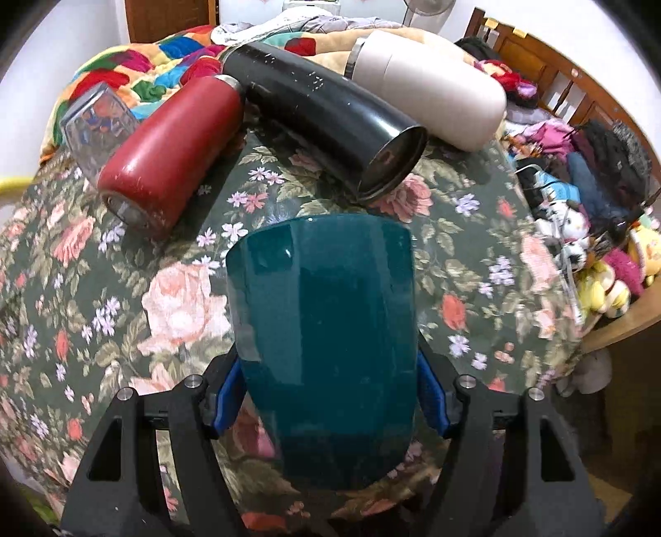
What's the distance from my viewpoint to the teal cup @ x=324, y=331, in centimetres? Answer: Approx. 6.7 cm
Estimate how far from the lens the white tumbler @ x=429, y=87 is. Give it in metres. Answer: Approx. 0.152 m
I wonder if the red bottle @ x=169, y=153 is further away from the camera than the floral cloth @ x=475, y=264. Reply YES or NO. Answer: NO
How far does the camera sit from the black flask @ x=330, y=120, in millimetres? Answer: Approx. 124 mm
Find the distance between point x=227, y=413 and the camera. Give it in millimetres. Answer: Approx. 69 mm
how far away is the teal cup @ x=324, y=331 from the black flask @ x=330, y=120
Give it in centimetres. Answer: Approx. 11.3 cm
